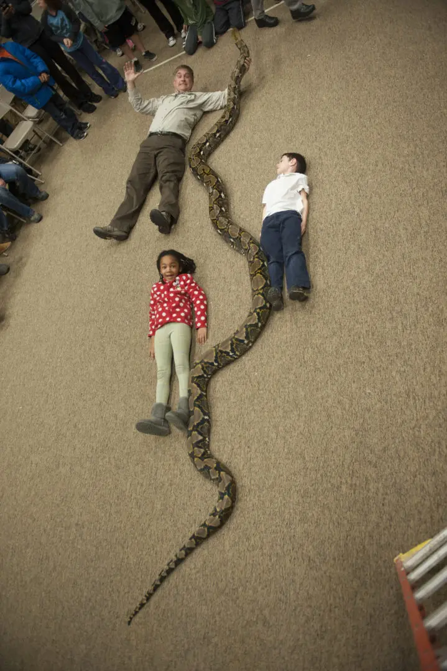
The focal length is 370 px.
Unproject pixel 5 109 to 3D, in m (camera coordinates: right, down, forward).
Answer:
(-2.90, -3.01, 4.91)

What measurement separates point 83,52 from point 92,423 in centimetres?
476

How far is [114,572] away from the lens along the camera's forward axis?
7.70 feet

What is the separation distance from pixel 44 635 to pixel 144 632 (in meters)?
0.75

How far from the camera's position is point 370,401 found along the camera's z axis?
7.15ft

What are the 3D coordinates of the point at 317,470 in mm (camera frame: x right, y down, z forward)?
(541, 779, 2127)

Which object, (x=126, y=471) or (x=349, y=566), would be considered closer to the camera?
(x=349, y=566)

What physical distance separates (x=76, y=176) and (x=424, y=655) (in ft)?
17.4

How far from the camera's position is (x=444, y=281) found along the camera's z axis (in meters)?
2.34

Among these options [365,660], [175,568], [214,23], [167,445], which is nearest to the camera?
[365,660]

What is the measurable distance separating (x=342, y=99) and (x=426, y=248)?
5.90ft

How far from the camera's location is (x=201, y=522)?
228cm

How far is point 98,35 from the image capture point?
5918 mm

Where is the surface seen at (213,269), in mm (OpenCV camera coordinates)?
(-84, -554, 3121)

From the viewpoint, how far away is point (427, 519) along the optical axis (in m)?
1.82

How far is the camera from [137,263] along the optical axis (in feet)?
11.6

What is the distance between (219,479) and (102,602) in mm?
1065

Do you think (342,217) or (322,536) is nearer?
(322,536)

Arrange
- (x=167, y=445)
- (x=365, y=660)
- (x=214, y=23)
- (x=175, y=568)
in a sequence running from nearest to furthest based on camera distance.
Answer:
(x=365, y=660) → (x=175, y=568) → (x=167, y=445) → (x=214, y=23)

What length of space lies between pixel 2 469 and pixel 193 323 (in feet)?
6.60

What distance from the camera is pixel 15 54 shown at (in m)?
4.53

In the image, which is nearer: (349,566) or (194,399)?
(349,566)

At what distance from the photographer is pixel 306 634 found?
1.82 meters
